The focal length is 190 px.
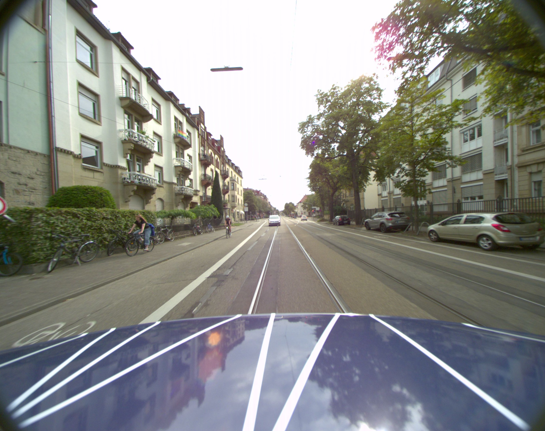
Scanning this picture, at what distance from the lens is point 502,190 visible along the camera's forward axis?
16778mm

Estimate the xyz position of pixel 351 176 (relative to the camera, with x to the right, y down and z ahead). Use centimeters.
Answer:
(881, -460, 2169)

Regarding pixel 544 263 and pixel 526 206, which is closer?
pixel 544 263

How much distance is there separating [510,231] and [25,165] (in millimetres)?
21774

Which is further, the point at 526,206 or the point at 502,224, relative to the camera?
the point at 526,206

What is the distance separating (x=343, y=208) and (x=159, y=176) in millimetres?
41052

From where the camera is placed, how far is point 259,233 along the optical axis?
17.7m

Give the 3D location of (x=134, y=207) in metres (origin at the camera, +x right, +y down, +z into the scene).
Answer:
(-12.35, -0.91, 16.99)

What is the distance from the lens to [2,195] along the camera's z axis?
9108 millimetres

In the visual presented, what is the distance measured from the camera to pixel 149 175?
1911 cm

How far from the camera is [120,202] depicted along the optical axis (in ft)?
50.2

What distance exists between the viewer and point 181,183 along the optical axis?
2476cm

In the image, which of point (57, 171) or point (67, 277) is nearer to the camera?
point (67, 277)

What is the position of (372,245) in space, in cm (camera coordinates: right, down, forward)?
(484, 138, 935)

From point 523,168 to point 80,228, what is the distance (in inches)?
1090

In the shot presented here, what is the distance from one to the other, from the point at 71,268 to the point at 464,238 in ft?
49.8

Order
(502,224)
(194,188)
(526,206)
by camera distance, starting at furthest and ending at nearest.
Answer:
(194,188), (526,206), (502,224)

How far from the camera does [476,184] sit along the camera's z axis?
723 inches

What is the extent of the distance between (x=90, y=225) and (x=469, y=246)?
16166 mm

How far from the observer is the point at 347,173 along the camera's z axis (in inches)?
869

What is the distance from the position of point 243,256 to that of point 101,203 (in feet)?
22.7

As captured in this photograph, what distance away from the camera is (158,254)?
28.8 feet

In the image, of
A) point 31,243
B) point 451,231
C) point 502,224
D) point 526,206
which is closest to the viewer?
point 31,243
